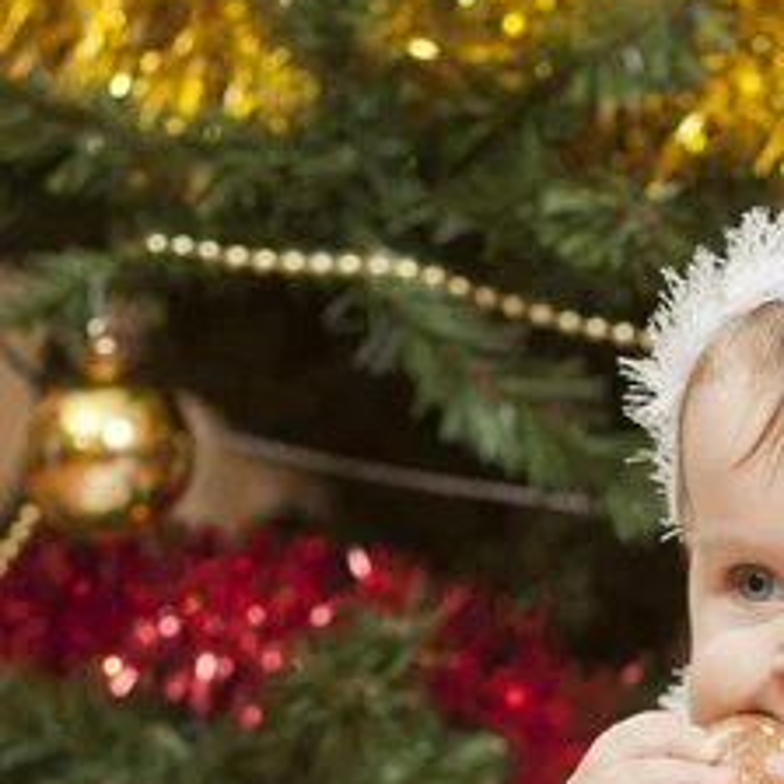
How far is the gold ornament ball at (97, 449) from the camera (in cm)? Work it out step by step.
Edge pixels: (23, 459), (194, 459)
Actual size: about 5.4 cm
Apparent size = 194 - 23 = 171 px
Focal length: about 4570 px
Depth = focal length * actual size / apparent size = 4570 * 5.4 / 171 = 144.3 cm
